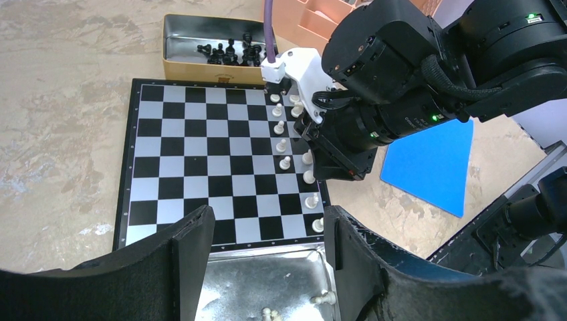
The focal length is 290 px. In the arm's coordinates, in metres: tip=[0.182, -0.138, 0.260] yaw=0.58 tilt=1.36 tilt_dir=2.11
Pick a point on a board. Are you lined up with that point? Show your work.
Board: pixel (201, 160)
Spot straight below the gripper: (236, 279)
Error right in the picture ≈ -0.064 m
Error up in the picture ≈ 0.153 m
Picture right, in the arm's axes = (cos(yaw), sin(yaw)) = (cos(0.58), sin(0.58)) = (0.836, 0.548)
Picture up, in the arm's axes = (-sin(yaw), cos(yaw)) = (-0.548, 0.836)
Move = error right × picture right + error up × picture up = -0.064 × (0.836, 0.548) + 0.153 × (-0.548, 0.836) = (-0.137, 0.093) m
Goal = tip + move = (0.182, -0.138) + (-0.137, 0.093) = (0.045, -0.045) m
Distance to move = √((-0.137)² + 0.093²) = 0.166 m
Lined up (within 0.02 m)? 0.166 ≥ 0.02, so no
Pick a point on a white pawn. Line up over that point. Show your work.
White pawn: pixel (278, 128)
Spot straight below the gripper: (236, 279)
Error right in the picture ≈ 0.044 m
Error up in the picture ≈ 0.220 m
Picture right, in the arm's axes = (cos(yaw), sin(yaw)) = (cos(0.58), sin(0.58)) = (0.836, 0.548)
Picture up, in the arm's axes = (-sin(yaw), cos(yaw)) = (-0.548, 0.836)
Move = error right × picture right + error up × picture up = 0.044 × (0.836, 0.548) + 0.220 × (-0.548, 0.836) = (-0.084, 0.208) m
Goal = tip + move = (0.182, -0.138) + (-0.084, 0.208) = (0.098, 0.070) m
Distance to move = √((-0.084)² + 0.208²) = 0.224 m
Already lined up (within 0.02 m)? 0.224 ≥ 0.02, so no
